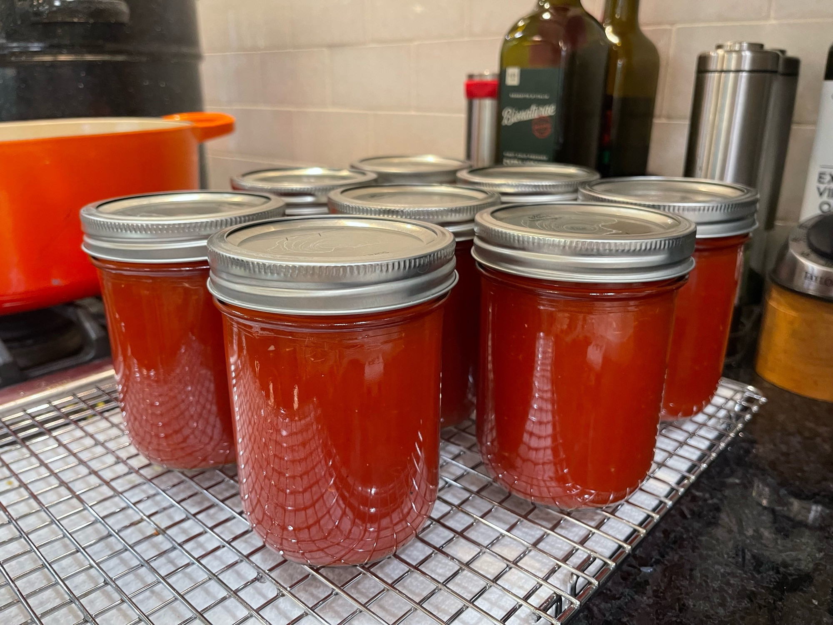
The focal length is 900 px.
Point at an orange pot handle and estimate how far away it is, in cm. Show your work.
Pixel: (205, 123)
Edge pixels: (163, 116), (233, 127)
Apparent size = √((233 − 163)² + (127 − 116)²) = 71 px
Actual size ≈ 4.2 cm
Depth = focal length × actual size ÷ apparent size = 900 × 4.2 ÷ 71 = 53.2 cm
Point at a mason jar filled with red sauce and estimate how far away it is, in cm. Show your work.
Pixel: (335, 378)
Edge pixels: (330, 216), (340, 563)
Apparent size = √((340 − 330)² + (563 − 216)²) = 347 px
Actual size ≈ 13.9 cm
Depth = focal length × actual size ÷ apparent size = 900 × 13.9 ÷ 347 = 36.1 cm
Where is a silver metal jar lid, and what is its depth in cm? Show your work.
Pixel: (331, 265)
Edge pixels: (211, 266), (453, 261)
Apparent size = √((453 − 211)² + (266 − 261)²) = 242 px
Actual size ≈ 9.3 cm
Depth = focal length × actual size ÷ apparent size = 900 × 9.3 ÷ 242 = 34.6 cm
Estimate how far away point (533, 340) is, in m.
0.386
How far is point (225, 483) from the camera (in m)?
0.430
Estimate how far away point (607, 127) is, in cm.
57.5
